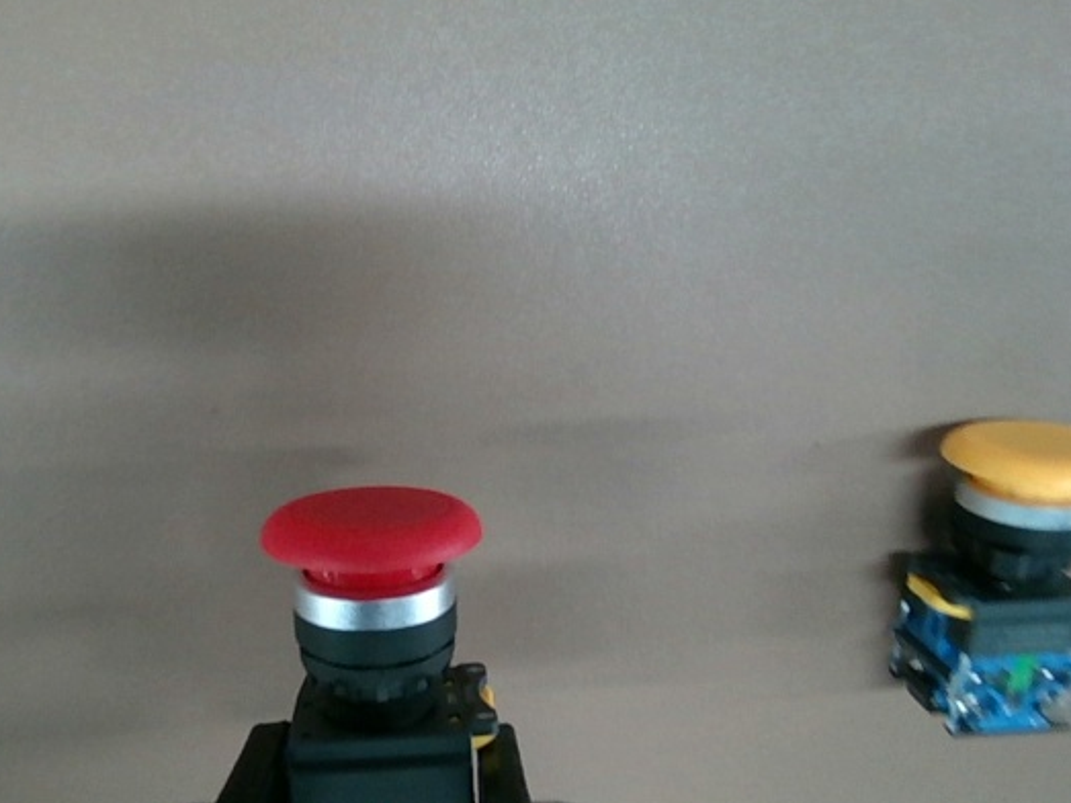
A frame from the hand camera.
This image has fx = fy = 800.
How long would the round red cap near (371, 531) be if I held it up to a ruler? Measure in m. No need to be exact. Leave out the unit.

0.04

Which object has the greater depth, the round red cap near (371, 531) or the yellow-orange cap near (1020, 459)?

yellow-orange cap

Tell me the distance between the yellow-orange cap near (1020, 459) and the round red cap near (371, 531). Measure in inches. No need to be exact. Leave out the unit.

6

